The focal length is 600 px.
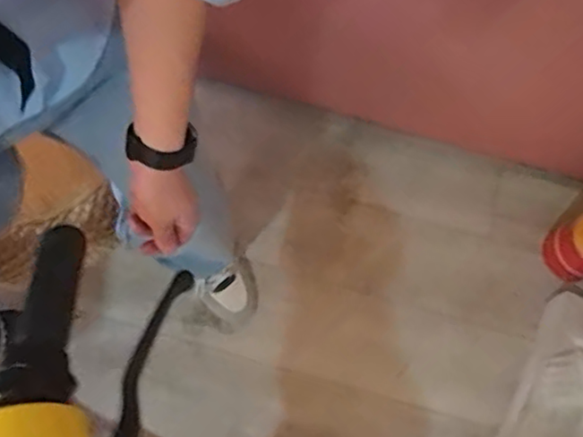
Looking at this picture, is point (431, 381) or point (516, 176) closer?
point (431, 381)

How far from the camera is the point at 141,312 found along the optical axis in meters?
1.240

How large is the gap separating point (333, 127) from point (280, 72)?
0.786ft

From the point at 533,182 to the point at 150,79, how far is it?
114.5 cm

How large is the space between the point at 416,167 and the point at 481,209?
178mm

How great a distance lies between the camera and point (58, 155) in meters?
1.021

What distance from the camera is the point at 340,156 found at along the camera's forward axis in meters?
1.420

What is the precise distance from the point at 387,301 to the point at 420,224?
0.195 meters

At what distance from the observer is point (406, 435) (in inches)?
48.15

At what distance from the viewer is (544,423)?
1.166m

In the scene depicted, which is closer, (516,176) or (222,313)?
(222,313)

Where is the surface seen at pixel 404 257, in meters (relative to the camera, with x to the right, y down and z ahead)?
(0.253, 0.085, 1.363)

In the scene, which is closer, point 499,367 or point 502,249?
point 499,367

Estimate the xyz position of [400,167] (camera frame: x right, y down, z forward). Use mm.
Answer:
(258, -124, 1423)

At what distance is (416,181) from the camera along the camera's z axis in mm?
1419

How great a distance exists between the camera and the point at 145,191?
1.920ft

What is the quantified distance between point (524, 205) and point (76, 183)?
980 millimetres

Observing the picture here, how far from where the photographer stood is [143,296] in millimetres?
1251

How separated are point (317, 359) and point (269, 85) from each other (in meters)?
0.595

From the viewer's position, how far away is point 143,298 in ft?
4.104

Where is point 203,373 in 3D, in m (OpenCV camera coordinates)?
(-0.180, 0.317, 1.269)
